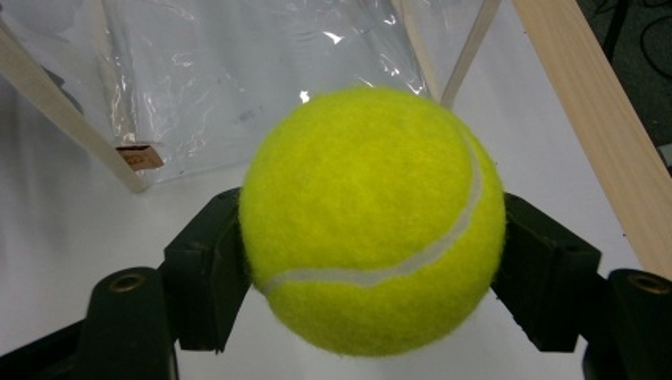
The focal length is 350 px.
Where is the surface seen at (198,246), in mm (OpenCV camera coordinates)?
(-27, 11, 67)

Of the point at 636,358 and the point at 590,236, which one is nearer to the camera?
the point at 636,358

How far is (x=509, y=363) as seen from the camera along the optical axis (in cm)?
24.3

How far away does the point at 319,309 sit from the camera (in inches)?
2.63

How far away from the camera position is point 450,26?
24.0cm

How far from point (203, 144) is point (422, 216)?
225 millimetres

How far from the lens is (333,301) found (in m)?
0.065

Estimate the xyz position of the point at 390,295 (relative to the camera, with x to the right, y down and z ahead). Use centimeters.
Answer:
(1.0, 2.0, 6.4)

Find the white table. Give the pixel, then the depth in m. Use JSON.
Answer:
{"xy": [72, 262], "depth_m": 0.224}

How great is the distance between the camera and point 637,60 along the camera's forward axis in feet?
3.867

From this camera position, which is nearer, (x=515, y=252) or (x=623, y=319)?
(x=623, y=319)

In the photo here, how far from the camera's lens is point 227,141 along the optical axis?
25.9 centimetres

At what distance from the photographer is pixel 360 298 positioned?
64 millimetres

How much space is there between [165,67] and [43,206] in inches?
5.16

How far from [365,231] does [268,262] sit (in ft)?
0.073

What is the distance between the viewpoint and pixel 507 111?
0.980 ft

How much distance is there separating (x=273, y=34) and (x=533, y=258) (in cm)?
27.6

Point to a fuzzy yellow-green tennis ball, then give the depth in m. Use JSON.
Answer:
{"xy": [373, 220], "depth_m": 0.065}
